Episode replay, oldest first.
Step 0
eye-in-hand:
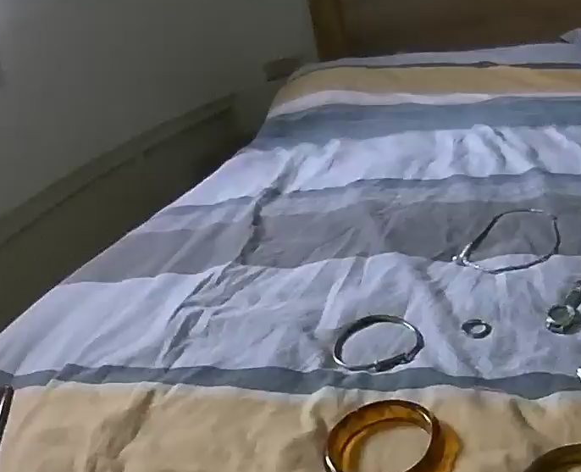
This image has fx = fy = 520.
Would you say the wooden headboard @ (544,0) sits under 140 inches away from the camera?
yes
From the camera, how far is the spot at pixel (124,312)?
23.2 inches
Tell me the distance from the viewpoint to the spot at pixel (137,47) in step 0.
66.7 inches
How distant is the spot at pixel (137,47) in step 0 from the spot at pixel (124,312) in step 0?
54.3 inches
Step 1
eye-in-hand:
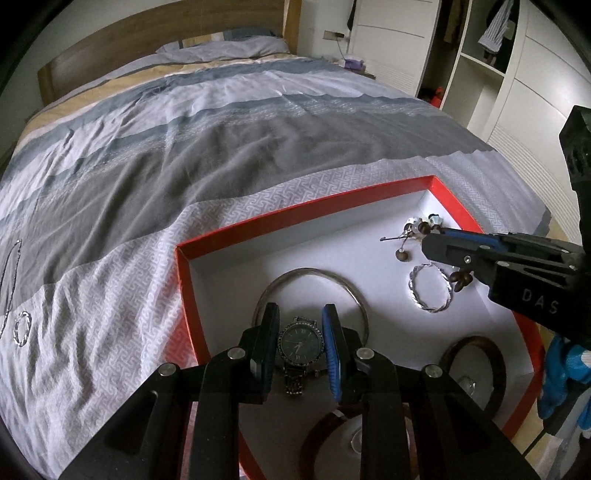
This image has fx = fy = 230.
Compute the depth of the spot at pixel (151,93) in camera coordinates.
17.2 inches
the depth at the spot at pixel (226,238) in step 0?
28.0 inches
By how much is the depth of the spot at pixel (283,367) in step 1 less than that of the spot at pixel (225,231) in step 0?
24.5 inches
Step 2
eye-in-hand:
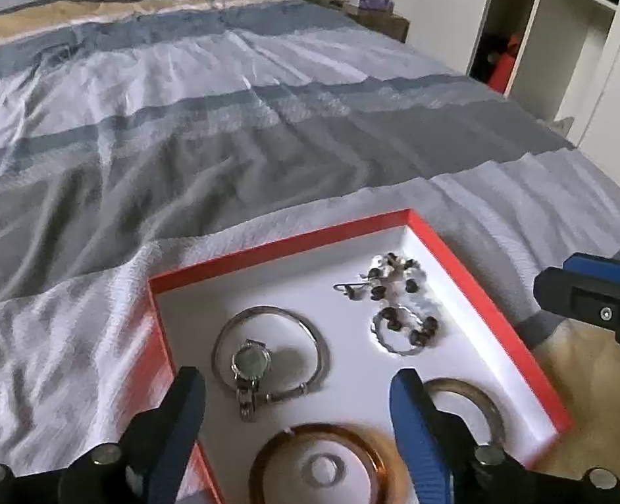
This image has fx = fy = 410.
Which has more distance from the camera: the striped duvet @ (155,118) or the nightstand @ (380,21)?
the nightstand
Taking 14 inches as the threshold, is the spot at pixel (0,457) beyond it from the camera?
no
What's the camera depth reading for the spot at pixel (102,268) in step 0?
29.9 inches
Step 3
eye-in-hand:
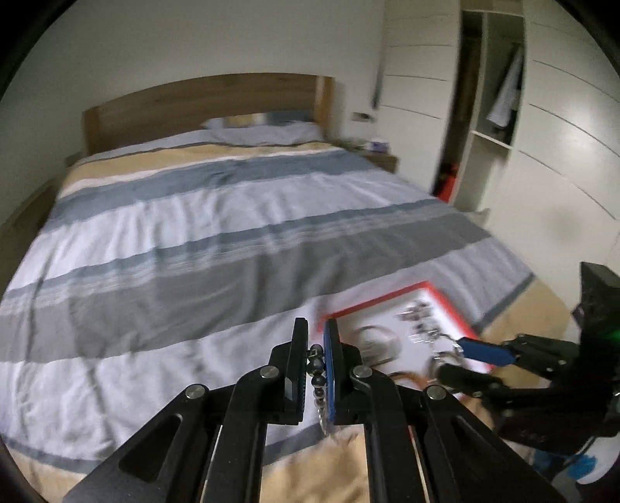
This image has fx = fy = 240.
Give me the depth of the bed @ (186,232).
20.3 inches
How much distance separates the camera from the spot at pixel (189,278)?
15.8 inches
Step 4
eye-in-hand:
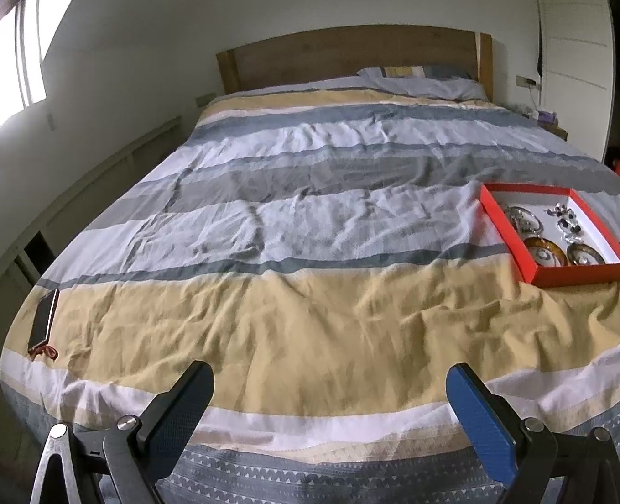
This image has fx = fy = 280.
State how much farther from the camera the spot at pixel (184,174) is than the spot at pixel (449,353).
20.3 inches
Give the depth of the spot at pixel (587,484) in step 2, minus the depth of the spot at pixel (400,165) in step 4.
-18.9 inches
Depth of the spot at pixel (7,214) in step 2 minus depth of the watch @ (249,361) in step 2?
2.3 inches
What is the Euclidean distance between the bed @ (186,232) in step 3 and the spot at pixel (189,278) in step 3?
6.7 inches
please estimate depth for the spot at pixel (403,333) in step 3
13.9 inches
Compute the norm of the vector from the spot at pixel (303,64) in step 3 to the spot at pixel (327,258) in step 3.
65.2 inches
